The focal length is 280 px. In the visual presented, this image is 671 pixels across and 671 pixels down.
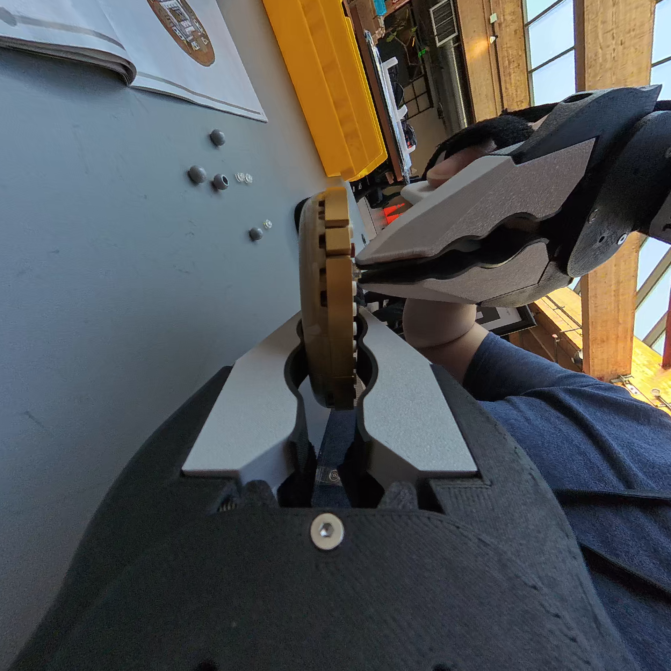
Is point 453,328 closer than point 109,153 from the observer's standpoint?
No

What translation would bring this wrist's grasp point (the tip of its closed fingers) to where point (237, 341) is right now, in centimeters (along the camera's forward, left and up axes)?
(2.9, 6.3, -1.9)

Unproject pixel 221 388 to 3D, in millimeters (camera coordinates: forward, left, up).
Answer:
(86, 35, -16)

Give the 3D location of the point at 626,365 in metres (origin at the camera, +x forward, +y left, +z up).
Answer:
(4.663, -4.825, -0.489)

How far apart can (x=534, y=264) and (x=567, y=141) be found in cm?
5.2

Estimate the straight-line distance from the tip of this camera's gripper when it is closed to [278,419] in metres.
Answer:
0.09

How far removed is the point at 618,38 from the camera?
9.483 ft

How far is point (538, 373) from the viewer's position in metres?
0.35

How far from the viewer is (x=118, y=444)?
108 millimetres

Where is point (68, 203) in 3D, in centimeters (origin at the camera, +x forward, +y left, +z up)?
(11.2, 10.6, 5.3)

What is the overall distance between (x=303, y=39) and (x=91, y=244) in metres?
0.50

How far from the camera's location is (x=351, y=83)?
0.42 m

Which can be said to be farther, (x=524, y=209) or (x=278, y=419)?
(x=524, y=209)

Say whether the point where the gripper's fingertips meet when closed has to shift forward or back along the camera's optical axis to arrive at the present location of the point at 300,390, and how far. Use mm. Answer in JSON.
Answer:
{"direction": "forward", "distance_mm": 89}

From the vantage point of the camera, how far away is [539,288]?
0.503 ft

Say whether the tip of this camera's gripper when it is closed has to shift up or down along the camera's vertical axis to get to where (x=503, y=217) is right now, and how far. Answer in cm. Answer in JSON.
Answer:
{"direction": "up", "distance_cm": 3.3}

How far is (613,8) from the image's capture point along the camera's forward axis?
279.9 cm

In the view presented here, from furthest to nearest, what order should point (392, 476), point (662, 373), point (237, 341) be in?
point (662, 373), point (237, 341), point (392, 476)

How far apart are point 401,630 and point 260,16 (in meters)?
0.59

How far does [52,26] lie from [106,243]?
0.08 meters

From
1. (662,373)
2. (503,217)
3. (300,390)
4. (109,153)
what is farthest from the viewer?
(662,373)

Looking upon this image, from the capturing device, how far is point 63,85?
12.1cm

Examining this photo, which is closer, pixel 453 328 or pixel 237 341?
pixel 237 341

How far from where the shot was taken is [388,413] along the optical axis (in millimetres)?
77

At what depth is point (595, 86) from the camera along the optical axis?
10.135ft

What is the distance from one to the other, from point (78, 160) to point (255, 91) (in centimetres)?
27.0
